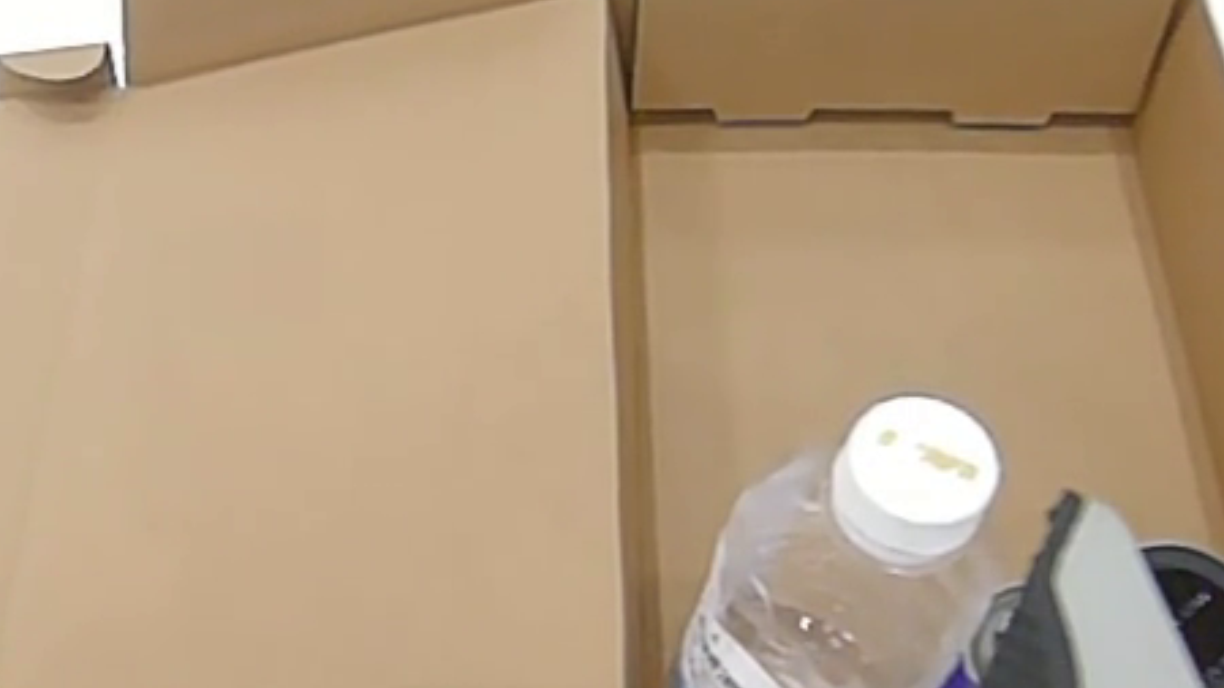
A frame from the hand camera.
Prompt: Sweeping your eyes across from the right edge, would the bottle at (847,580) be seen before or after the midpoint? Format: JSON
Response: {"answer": "before"}

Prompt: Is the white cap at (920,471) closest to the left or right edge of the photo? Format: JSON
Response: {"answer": "right"}

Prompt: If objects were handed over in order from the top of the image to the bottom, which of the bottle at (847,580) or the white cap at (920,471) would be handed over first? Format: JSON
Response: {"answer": "the white cap"}

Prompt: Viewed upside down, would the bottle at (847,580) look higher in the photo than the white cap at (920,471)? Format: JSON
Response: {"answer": "yes"}

